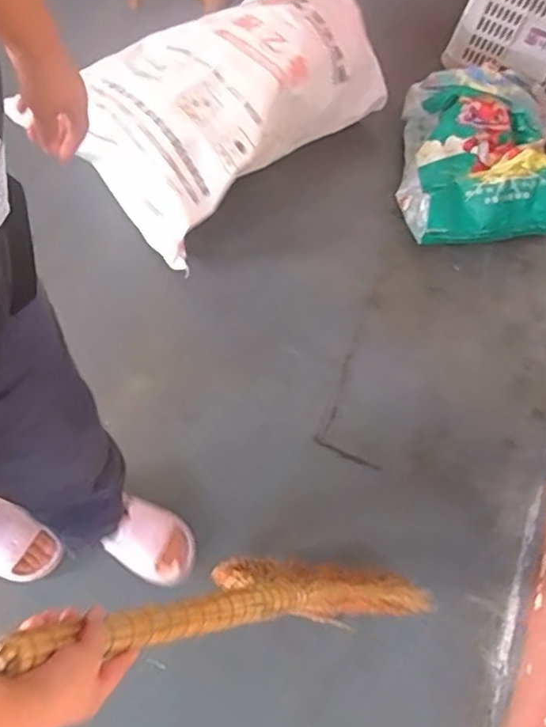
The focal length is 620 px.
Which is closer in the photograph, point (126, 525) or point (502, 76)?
point (126, 525)

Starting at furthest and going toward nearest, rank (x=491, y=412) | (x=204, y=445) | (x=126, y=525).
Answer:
(x=491, y=412)
(x=204, y=445)
(x=126, y=525)

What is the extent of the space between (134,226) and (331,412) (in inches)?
23.80

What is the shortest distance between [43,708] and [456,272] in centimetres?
134.3

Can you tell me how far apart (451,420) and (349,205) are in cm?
60.9

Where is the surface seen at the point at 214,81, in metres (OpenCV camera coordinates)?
(-0.120, -0.578, 1.250)

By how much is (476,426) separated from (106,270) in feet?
2.784

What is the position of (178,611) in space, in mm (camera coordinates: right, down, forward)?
(-97, 252, 638)

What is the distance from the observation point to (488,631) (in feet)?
3.841

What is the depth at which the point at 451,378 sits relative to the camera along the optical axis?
1403mm

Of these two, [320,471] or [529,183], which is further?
[529,183]

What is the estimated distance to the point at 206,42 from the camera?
4.232 feet

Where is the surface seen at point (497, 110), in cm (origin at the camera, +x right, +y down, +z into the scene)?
(53.7, -61.0, 152.1)

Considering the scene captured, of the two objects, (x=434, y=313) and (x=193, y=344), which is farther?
(x=434, y=313)

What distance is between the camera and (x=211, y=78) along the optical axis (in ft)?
4.093

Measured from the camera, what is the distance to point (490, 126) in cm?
150.9

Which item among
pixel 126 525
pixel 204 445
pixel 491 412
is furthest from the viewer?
pixel 491 412

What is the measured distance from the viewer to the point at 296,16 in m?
1.460

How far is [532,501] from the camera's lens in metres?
1.269

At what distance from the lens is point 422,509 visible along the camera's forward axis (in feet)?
4.004

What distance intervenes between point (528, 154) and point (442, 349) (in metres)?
0.490

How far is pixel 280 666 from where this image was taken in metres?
1.109

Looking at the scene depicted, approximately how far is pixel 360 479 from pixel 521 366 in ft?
1.622
